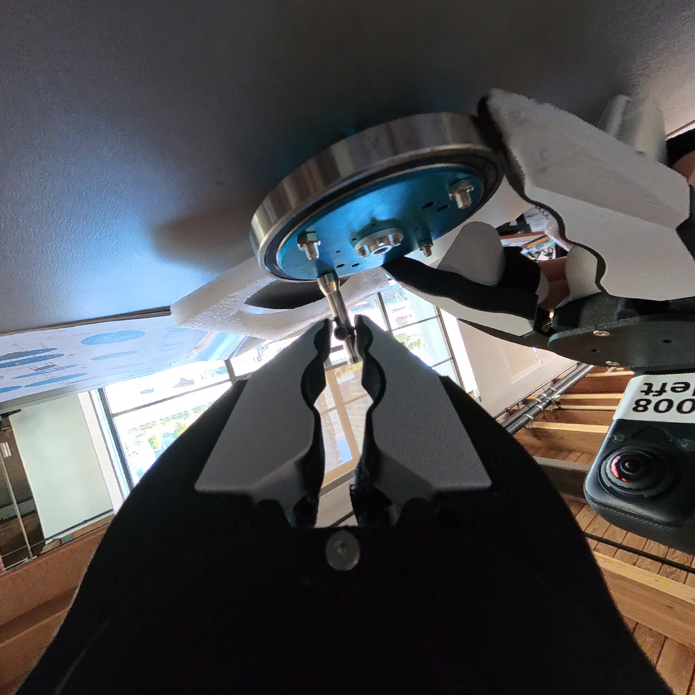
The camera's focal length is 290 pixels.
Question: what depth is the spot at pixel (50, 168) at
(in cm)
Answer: 7.2 cm

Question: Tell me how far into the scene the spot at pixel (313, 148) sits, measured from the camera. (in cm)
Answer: 9.2 cm

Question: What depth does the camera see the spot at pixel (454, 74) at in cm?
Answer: 8.1 cm

